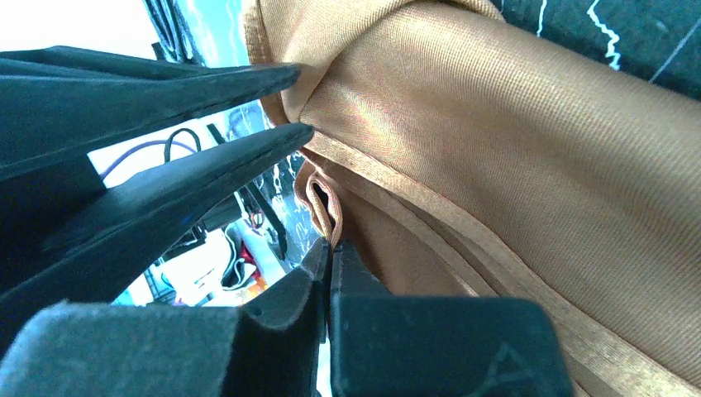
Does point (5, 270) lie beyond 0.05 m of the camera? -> Yep.
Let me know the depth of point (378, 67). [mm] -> 99 mm.
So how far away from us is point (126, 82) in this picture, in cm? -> 7.8 cm.
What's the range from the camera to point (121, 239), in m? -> 0.083 m.
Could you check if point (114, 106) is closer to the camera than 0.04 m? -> Nope.
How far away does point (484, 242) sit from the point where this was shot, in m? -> 0.100 m.
